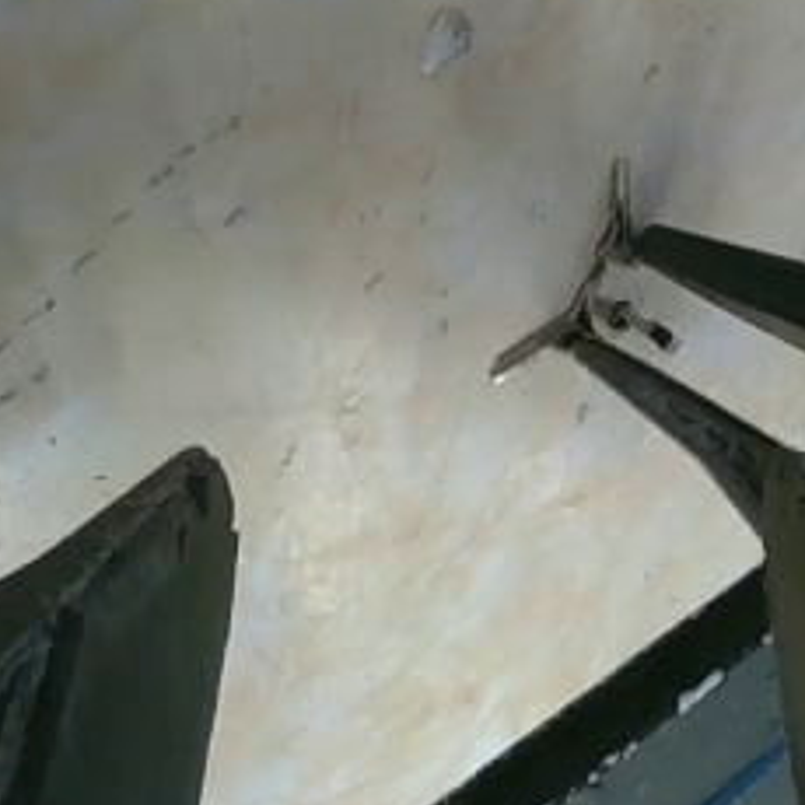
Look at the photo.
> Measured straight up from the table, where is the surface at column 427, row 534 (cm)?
0.0 cm
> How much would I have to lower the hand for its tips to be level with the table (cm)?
4.3 cm
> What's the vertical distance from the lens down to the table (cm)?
11.8 cm
